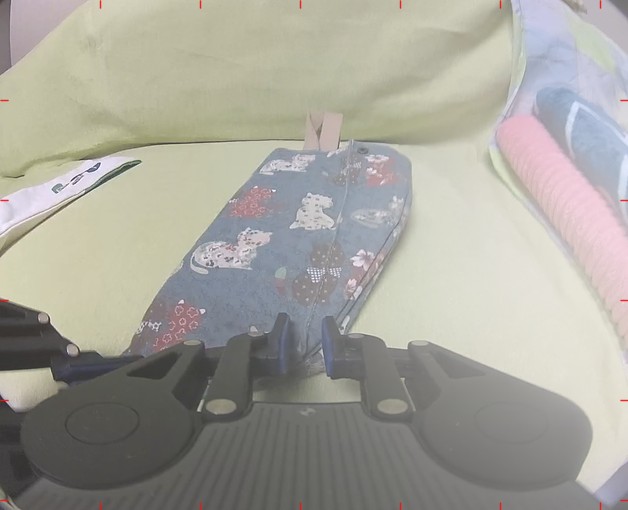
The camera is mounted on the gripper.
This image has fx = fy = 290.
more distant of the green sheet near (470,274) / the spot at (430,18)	the spot at (430,18)
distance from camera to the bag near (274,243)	217 mm
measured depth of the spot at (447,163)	466 mm
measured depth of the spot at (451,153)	503 mm
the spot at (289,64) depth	439 mm
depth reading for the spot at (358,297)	195 mm
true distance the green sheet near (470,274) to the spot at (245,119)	472 mm
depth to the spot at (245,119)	509 mm
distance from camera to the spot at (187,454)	41 mm
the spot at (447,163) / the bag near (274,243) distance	399 mm
